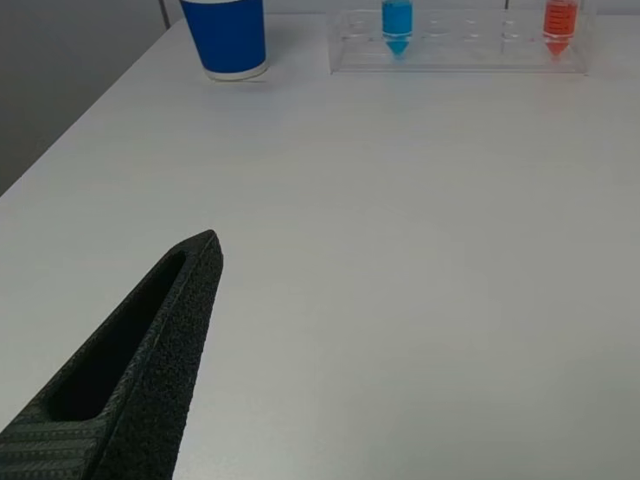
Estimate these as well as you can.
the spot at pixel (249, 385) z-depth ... 26.2 centimetres
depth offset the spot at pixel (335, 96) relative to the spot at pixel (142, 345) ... 40.3 centimetres
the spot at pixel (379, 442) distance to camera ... 23.0 centimetres
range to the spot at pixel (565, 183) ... 35.9 centimetres
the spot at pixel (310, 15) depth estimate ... 68.0 centimetres
